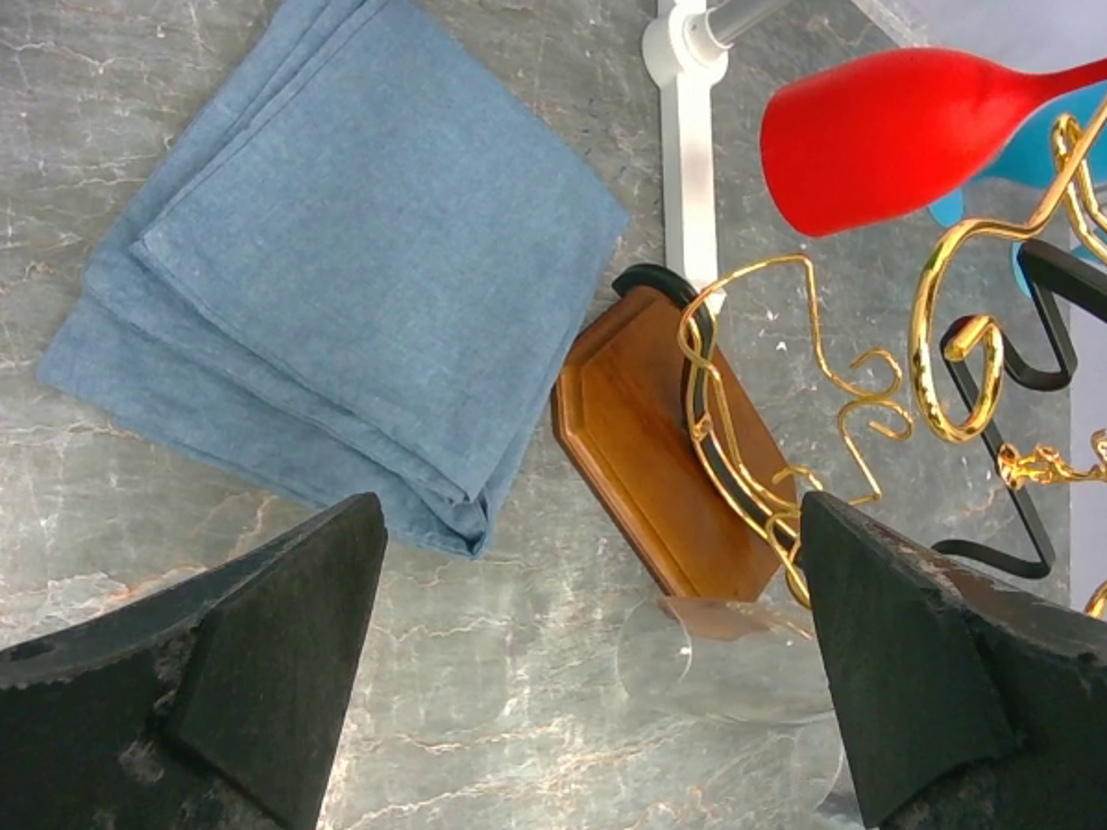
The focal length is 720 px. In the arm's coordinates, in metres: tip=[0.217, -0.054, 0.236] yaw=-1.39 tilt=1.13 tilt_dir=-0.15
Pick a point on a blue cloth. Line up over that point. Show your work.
Blue cloth: at (335, 302)
Spot straight below the gripper: (311, 511)
Gap right in the image ≈ 0.001 m
Gap up in the image ≈ 0.096 m
Image right, in the arm's axes = (cos(yaw), sin(yaw)) = (cos(-1.39), sin(-1.39)) = (0.180, -0.984)
Image up, in the arm's axes = (-sin(yaw), cos(yaw)) = (0.984, 0.180)
Move = gap right × image right + gap up × image up = 0.001 × (0.180, -0.984) + 0.096 × (0.984, 0.180) = (0.095, 0.016) m
New position = tip + move = (0.217, -0.054) + (0.095, 0.016) = (0.312, -0.038) m
Length of the move = √(0.095² + 0.016²) = 0.096 m
Lined up already (within 0.02 m)? 0.096 ≥ 0.02, so no
